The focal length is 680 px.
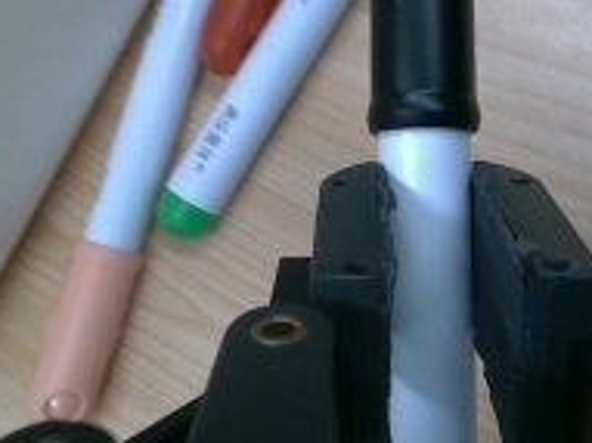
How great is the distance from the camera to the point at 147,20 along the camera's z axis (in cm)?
18.6

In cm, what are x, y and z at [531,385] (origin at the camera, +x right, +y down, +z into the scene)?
(2.7, 1.9, 7.5)

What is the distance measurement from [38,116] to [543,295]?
0.438ft

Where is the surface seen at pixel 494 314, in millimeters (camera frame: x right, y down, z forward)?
(25, 12, 85)

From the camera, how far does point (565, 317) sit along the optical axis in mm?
72

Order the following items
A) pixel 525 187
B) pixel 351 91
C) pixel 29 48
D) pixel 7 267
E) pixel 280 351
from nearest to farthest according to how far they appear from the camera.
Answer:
pixel 280 351 → pixel 525 187 → pixel 29 48 → pixel 351 91 → pixel 7 267

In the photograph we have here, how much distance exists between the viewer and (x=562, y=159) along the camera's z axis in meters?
0.156

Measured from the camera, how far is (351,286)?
0.076 metres

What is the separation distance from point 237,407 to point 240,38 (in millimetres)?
124

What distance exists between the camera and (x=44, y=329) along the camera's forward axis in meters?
0.175

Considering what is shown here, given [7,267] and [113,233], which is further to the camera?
[7,267]

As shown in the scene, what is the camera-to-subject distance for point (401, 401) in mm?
94

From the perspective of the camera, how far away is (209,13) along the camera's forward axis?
17.2 cm

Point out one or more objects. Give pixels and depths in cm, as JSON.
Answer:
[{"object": "black-capped marker", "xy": [426, 32], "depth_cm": 9.5}]

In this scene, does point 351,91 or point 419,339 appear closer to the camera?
point 419,339

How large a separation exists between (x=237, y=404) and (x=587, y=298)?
39mm

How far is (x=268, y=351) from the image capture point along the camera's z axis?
0.229 ft

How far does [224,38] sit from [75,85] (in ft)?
0.126
